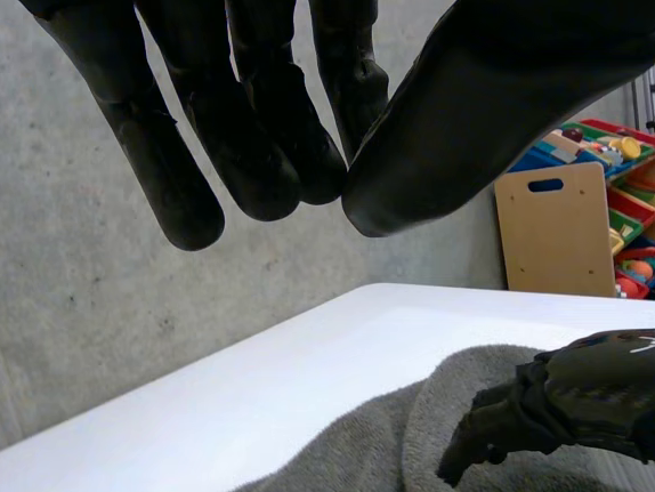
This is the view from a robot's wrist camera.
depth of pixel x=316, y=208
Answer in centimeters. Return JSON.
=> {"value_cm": 87.4}
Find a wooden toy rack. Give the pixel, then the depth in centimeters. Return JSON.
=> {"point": [558, 232], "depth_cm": 117.3}
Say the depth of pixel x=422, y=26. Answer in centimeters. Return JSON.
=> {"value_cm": 108.7}
